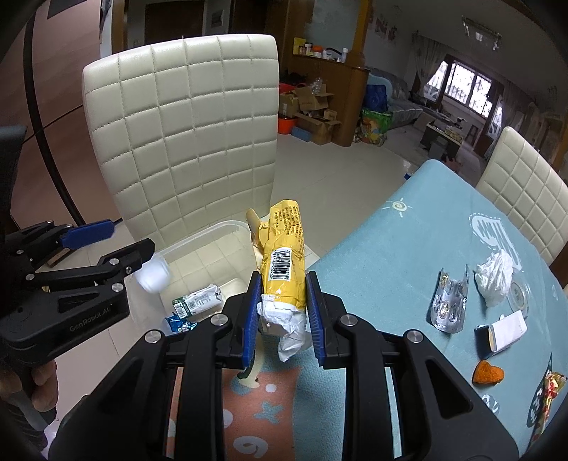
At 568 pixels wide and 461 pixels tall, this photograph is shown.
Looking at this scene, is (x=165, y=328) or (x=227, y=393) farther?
(x=165, y=328)

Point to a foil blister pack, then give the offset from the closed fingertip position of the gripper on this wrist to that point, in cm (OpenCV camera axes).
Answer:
(449, 301), offset (16.5, 3.8, 3.5)

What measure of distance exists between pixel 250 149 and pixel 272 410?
46.5cm

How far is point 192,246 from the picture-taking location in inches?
15.44

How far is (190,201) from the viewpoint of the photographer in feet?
1.472

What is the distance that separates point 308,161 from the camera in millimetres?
1800

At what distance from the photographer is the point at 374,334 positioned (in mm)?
66

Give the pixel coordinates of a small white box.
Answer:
(502, 333)

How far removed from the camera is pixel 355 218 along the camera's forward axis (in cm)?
138.1

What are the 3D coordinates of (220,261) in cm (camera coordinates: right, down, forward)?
(-16.0, 8.7, 54.0)

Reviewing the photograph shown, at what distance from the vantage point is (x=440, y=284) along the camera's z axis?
18.2 centimetres

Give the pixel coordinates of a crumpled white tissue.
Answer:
(495,277)

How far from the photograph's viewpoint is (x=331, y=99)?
6.087ft

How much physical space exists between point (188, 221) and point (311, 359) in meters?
0.435

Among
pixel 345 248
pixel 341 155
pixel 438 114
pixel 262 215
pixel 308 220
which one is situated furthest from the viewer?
pixel 438 114

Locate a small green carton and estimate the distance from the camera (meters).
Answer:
(197, 301), 0.395 meters

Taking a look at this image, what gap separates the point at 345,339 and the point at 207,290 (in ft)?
1.312

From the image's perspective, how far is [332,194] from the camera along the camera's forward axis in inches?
59.98

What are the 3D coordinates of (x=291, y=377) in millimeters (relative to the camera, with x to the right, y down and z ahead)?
(5, 103, 126)

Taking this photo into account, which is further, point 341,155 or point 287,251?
point 341,155

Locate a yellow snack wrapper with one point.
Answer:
(284, 255)

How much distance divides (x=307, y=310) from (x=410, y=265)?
159mm
